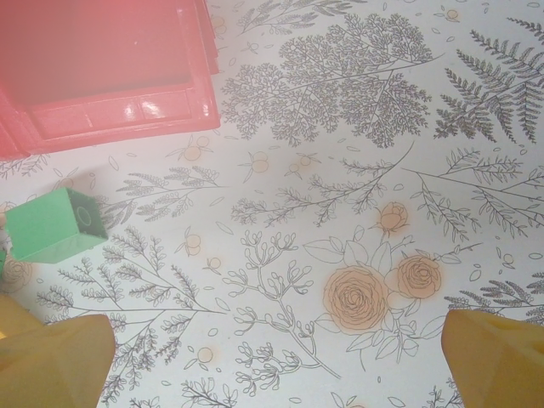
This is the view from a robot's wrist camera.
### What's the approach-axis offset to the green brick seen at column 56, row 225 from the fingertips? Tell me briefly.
Around 9.7 cm to go.

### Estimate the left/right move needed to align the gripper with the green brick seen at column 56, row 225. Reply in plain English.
12.5 cm to the left to line up with the green brick seen at column 56, row 225.

